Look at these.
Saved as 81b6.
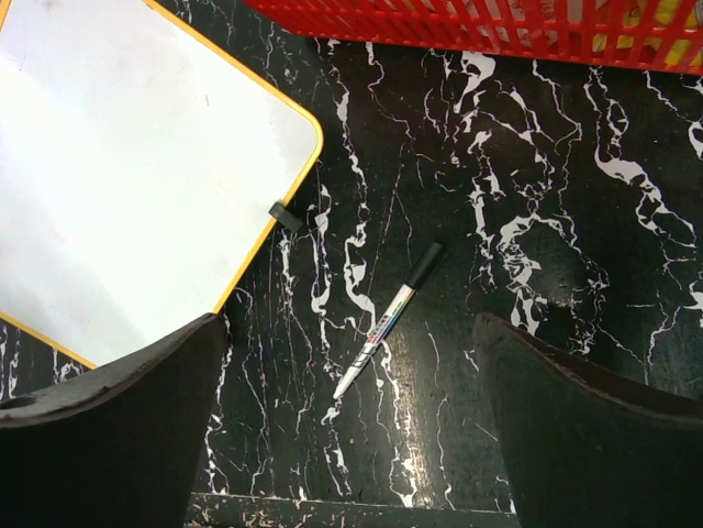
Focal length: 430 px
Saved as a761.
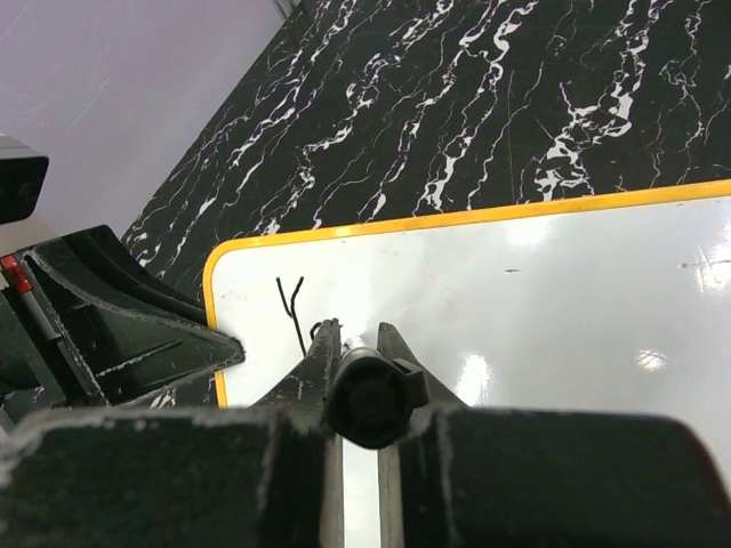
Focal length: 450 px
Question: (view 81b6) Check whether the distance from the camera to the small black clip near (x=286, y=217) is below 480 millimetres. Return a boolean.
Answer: true

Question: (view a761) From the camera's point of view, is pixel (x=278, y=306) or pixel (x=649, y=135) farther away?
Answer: pixel (x=649, y=135)

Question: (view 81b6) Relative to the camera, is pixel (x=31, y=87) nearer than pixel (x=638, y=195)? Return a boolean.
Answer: false

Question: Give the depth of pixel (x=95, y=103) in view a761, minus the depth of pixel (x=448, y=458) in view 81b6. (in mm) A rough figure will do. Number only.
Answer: 216

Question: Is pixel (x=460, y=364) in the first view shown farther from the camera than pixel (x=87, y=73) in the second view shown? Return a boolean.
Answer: false

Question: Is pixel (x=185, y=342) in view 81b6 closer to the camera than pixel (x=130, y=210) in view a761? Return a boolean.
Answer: true

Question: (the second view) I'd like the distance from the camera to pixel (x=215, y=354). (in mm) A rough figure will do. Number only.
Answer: 254

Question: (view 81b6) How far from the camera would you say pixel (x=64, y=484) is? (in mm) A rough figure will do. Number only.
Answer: 67

